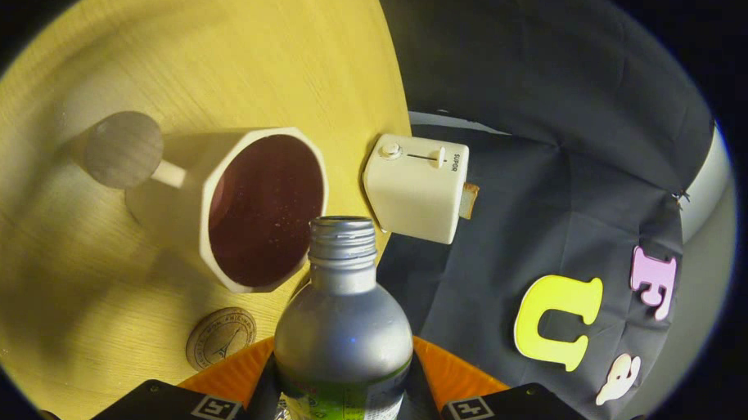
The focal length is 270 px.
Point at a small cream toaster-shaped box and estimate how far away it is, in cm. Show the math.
Pixel: (416, 166)
Endpoints: (362, 176), (462, 196)
Size in pixels = √((462 − 362)² + (196 − 176)²) = 102 px
Real size ≈ 15.2 cm
Depth = focal length × real size / size in pixels = 270 × 15.2 / 102 = 40.2 cm
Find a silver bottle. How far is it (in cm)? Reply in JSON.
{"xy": [344, 329], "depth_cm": 9.5}
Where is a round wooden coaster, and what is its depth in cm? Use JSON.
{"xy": [223, 332], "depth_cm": 22.2}
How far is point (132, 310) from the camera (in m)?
0.139
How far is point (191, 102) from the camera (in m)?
0.144
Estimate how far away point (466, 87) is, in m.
0.702
